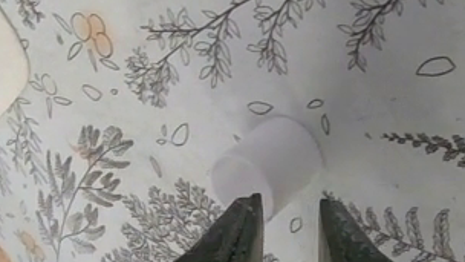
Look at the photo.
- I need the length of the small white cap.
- It comes to about 2.7 centimetres.
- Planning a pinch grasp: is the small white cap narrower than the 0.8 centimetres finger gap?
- no
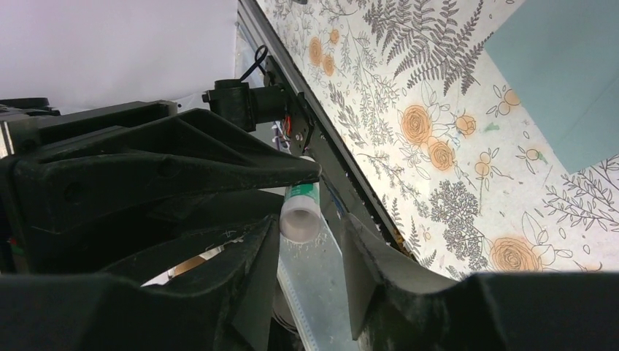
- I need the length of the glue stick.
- It comes to about 3.0 centimetres.
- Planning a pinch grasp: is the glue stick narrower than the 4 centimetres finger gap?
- yes
